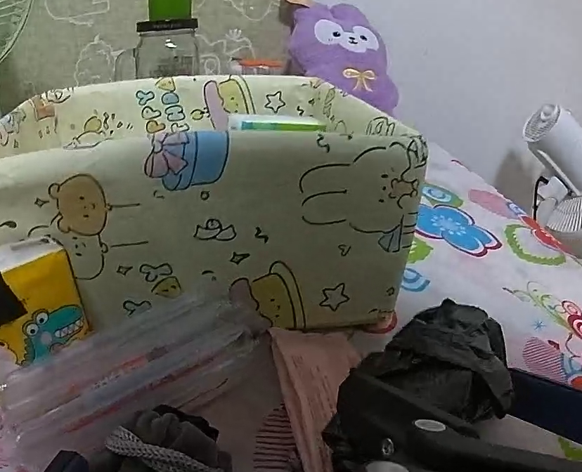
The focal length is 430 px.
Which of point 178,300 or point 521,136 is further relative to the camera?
point 521,136

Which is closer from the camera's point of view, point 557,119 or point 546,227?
point 557,119

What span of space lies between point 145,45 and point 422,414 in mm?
489

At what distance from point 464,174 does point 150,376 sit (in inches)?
16.78

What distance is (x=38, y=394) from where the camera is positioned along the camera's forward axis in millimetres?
119

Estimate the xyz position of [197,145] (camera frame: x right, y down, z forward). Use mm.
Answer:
(-31, -31, 142)

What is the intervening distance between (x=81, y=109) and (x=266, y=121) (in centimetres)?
12.4

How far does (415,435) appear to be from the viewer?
8.0 cm

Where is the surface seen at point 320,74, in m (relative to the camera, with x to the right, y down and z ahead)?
(0.040, -0.212, 0.534)

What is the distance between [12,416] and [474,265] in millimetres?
280

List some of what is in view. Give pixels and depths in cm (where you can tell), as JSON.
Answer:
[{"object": "yellow cartoon-print fabric box", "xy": [176, 226], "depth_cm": 15.5}, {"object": "yellow tissue pack", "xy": [15, 317], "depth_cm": 11.6}, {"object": "pink sheet", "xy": [310, 381], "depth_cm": 16.1}, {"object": "glass jar", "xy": [169, 43]}, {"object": "green pack", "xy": [275, 126]}, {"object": "clear pen case", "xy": [120, 388]}]

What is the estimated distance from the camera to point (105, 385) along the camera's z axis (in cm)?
12.6

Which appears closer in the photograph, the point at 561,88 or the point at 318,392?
the point at 318,392

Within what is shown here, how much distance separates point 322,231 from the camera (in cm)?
17.4

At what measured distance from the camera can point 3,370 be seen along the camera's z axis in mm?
116

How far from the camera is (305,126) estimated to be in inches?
9.49

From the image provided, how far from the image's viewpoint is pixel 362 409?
0.112 metres

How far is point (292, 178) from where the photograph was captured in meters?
0.158
